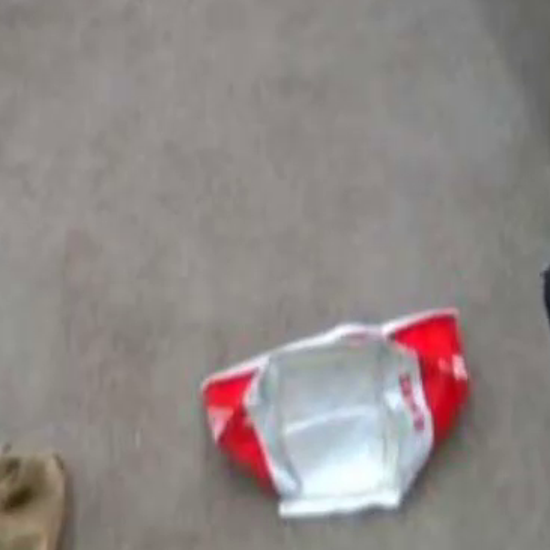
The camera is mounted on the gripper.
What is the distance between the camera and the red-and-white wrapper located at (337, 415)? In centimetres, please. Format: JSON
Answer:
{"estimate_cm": 41.3}
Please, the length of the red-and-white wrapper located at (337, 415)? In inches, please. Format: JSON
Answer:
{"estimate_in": 5.6}
